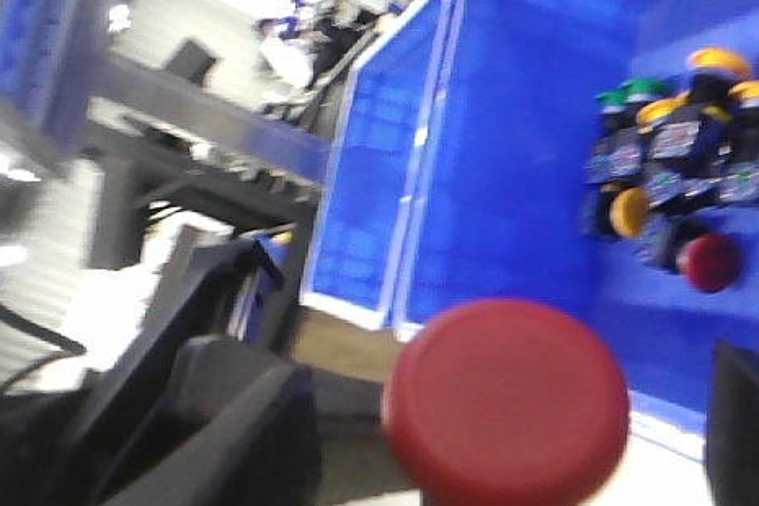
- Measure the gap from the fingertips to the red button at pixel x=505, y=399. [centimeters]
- About 0.4 cm straight-line.
